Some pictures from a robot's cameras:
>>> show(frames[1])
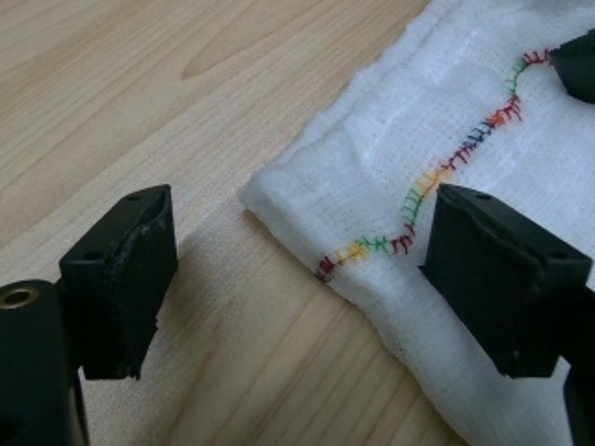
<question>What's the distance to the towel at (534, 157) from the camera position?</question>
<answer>107 mm</answer>
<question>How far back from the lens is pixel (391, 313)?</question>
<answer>88 mm</answer>
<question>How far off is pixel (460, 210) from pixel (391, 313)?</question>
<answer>26 mm</answer>
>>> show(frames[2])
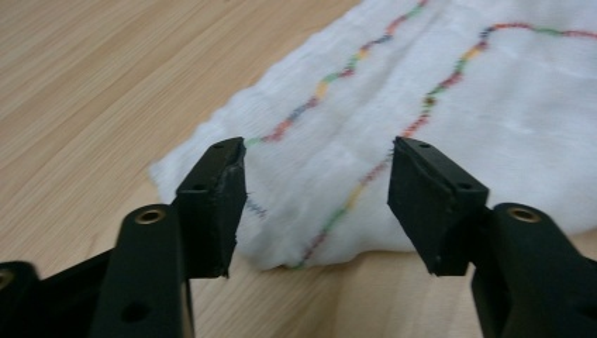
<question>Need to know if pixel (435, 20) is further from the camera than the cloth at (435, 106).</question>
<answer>yes</answer>
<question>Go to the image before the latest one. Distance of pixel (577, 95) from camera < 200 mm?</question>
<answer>yes</answer>
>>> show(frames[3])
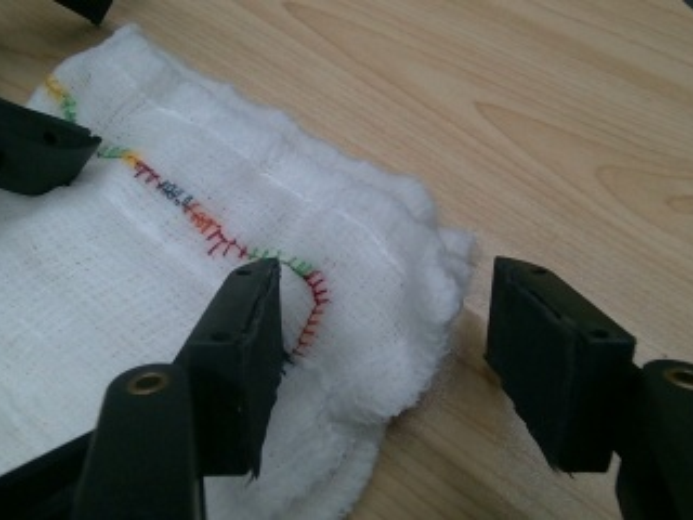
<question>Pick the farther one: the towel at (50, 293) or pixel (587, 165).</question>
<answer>pixel (587, 165)</answer>
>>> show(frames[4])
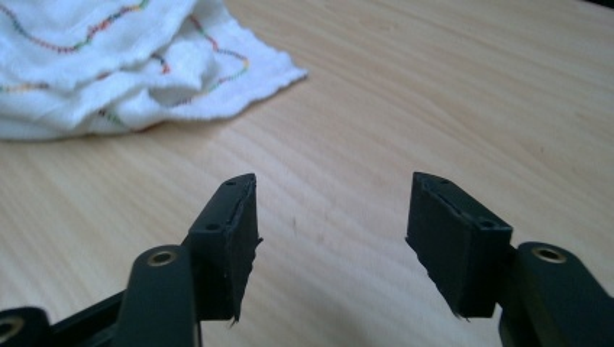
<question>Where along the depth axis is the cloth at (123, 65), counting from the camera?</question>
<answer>200 mm</answer>
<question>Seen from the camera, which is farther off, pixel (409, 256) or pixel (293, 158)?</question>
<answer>pixel (293, 158)</answer>
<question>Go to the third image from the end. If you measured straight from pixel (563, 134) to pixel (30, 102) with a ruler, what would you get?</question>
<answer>268 mm</answer>
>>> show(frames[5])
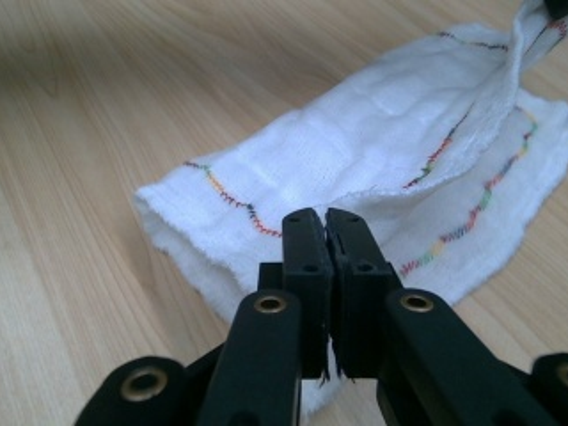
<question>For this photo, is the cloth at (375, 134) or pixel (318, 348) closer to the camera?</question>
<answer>pixel (318, 348)</answer>
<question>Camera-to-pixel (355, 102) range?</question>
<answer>240 mm</answer>
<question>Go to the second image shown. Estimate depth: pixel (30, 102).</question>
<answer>178 mm</answer>
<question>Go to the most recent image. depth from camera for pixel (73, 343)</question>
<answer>155 mm</answer>
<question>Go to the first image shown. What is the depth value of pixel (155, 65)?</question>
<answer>128 mm</answer>
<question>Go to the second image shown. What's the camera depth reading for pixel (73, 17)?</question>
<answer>210 mm</answer>
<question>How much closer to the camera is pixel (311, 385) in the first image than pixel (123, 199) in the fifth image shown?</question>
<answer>100 mm</answer>
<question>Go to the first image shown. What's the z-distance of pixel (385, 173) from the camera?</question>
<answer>96 mm</answer>
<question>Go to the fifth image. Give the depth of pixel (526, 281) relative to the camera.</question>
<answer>198 mm</answer>
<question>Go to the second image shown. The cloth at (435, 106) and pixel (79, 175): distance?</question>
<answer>179 mm</answer>
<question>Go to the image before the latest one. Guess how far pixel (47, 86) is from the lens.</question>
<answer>171 mm</answer>
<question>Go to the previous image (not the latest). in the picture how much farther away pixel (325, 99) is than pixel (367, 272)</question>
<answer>69 mm</answer>
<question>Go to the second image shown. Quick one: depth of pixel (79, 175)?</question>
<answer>154 mm</answer>
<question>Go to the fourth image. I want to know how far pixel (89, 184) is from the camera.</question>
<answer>170 mm</answer>
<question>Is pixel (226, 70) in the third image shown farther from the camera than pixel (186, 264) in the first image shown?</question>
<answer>yes</answer>
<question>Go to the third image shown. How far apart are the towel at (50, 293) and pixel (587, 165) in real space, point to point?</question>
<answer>136 mm</answer>
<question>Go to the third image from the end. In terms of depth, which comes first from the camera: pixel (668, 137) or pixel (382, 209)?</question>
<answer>pixel (382, 209)</answer>
